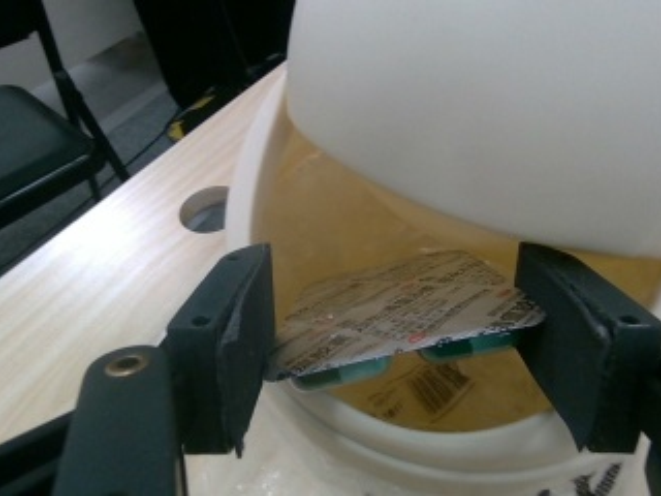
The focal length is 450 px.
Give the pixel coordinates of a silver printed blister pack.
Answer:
(420, 296)

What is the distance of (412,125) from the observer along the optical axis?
0.276 ft

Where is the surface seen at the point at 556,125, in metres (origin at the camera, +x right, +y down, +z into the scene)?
(0.038, -0.021, 0.073)

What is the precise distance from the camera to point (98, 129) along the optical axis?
0.84m

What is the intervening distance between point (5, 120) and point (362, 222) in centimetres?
93.2

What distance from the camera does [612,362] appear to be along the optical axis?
6.6 centimetres

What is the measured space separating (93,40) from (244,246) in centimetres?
174.2

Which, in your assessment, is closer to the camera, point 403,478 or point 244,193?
point 403,478

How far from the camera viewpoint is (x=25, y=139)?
2.636 feet

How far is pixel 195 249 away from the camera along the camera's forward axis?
1.048 ft

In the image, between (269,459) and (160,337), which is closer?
(269,459)

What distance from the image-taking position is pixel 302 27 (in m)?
0.10

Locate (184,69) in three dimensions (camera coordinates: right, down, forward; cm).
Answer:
(-43.5, -53.6, 136.1)

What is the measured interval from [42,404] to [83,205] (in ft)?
3.86

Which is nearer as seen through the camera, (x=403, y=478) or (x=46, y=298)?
(x=403, y=478)

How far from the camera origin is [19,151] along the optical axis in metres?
0.78

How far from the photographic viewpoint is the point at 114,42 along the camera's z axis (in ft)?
5.20

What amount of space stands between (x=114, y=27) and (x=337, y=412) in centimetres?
182.8
